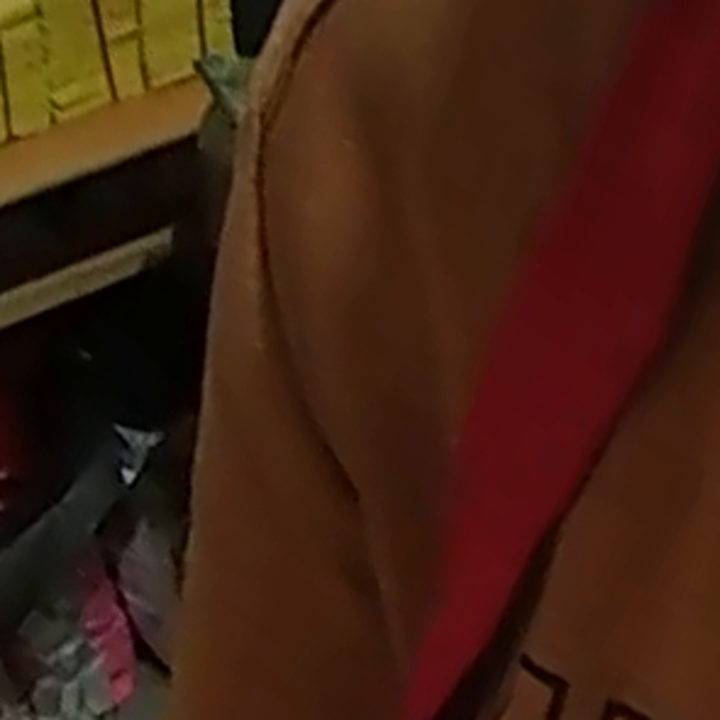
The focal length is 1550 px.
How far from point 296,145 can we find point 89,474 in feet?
5.440

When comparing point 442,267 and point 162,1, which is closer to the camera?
point 442,267

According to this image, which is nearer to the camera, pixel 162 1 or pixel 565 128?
pixel 565 128

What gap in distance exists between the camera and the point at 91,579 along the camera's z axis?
2.019 m

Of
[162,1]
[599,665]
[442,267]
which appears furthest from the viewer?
[162,1]

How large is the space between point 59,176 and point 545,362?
1.614 m

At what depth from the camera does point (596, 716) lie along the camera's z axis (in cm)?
19.6

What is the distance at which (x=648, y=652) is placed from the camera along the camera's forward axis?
0.628ft

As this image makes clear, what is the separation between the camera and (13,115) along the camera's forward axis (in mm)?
1701

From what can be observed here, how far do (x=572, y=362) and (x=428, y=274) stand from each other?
3.2 cm

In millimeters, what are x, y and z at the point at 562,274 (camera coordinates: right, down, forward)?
(26, -11, 205)

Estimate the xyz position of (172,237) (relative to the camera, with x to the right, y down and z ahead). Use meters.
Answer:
(-0.229, -0.148, 1.895)

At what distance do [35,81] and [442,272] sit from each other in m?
1.549

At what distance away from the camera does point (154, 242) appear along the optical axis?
187.9 cm

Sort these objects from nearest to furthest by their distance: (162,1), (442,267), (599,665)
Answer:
(599,665), (442,267), (162,1)

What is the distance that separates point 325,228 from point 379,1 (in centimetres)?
3.4

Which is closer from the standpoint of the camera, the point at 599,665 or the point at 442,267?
the point at 599,665

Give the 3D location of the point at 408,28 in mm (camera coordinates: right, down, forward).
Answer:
(7, -47, 225)

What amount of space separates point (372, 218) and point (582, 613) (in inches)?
2.68

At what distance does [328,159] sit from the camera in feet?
0.778

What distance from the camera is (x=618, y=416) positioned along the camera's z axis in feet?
0.646

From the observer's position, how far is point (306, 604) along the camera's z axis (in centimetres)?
36.7

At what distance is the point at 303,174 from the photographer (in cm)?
24.2
